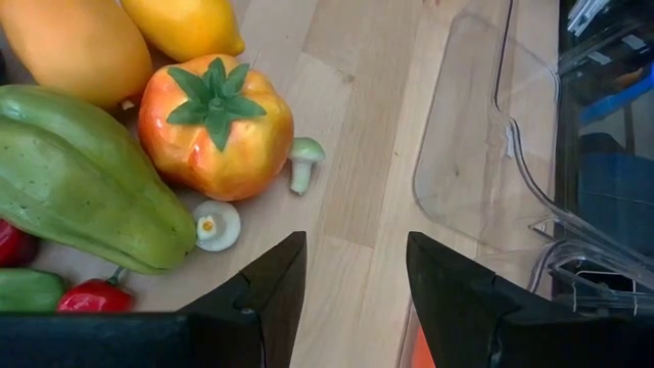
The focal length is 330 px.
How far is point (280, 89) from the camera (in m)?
0.245
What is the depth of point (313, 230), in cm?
23.2
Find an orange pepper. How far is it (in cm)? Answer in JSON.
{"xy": [214, 129], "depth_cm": 15.9}
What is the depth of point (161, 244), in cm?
15.6
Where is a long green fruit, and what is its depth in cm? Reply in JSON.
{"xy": [83, 184], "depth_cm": 13.1}
